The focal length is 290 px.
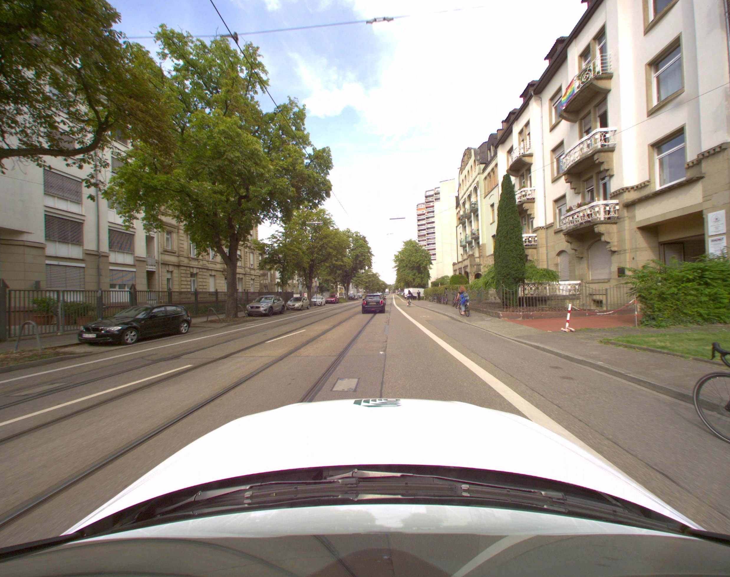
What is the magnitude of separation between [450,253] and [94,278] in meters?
56.6

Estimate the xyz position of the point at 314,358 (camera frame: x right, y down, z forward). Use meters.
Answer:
(-1.21, 1.64, 6.84)

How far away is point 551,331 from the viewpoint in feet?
30.3

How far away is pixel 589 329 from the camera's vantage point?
29.5 feet

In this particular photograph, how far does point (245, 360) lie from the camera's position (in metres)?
6.76

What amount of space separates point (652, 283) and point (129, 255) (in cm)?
3157

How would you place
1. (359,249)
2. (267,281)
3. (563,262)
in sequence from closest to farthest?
(563,262) < (267,281) < (359,249)

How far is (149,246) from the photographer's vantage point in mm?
25592

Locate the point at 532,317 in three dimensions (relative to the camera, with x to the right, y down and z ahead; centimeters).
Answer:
(775, 132, 1293)

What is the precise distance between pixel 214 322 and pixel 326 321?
7170mm

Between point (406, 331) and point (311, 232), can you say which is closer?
point (406, 331)

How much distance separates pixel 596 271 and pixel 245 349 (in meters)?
17.7

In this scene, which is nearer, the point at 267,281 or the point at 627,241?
the point at 627,241

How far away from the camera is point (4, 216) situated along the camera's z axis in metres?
15.7

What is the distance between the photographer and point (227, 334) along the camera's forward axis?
1162 cm

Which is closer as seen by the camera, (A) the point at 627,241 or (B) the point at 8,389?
(B) the point at 8,389

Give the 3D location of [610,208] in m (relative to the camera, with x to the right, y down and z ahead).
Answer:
(11.76, -3.78, 13.34)

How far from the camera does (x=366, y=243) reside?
6202 centimetres

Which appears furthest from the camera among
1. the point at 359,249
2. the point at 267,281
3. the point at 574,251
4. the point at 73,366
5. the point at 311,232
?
the point at 359,249

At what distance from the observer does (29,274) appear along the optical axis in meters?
16.9

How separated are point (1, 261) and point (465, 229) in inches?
1739

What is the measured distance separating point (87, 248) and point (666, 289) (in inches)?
1206

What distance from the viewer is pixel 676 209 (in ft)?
35.1
